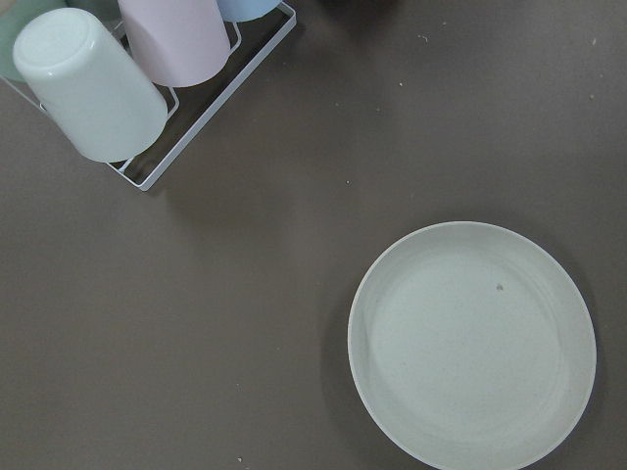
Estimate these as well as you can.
From this vantage point, how far off is the point at (546, 413)? 37.0 cm
please estimate depth for the point at (562, 47) 44.2 cm
depth of the point at (482, 173) 41.9 cm
Where along the depth axis is the point at (452, 293), counting from the camera? 39.6 cm
Pick the farther one: the point at (559, 377) or the point at (292, 16). The point at (292, 16)
